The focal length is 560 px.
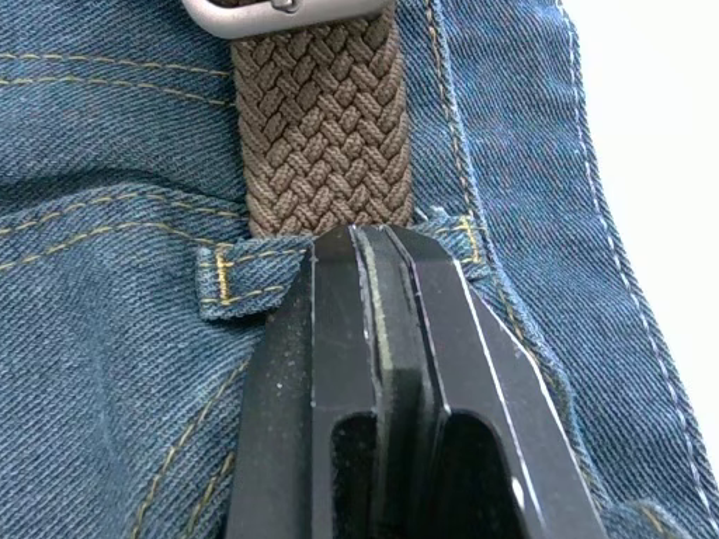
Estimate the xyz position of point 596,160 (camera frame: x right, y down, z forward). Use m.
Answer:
(0.051, -0.024, 0.120)

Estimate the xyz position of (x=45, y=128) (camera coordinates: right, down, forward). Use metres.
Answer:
(-0.054, -0.024, 0.091)

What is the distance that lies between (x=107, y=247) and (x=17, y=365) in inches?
0.91

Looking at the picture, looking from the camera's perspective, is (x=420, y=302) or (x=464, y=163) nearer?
(x=420, y=302)

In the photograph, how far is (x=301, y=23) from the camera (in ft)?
0.291

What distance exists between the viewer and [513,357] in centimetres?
6.2

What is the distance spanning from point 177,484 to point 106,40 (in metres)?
0.081

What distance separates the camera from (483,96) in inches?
4.59

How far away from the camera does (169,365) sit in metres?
0.084

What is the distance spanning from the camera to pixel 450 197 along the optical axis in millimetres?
107

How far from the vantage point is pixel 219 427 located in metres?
0.068

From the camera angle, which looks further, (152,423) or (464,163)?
(464,163)

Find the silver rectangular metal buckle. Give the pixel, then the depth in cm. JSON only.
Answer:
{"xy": [288, 0], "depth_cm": 8.4}

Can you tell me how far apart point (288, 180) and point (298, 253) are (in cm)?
1.2

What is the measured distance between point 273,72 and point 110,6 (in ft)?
0.120

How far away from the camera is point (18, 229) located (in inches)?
3.51

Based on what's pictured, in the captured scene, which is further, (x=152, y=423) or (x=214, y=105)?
(x=214, y=105)

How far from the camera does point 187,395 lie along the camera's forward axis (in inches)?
3.01
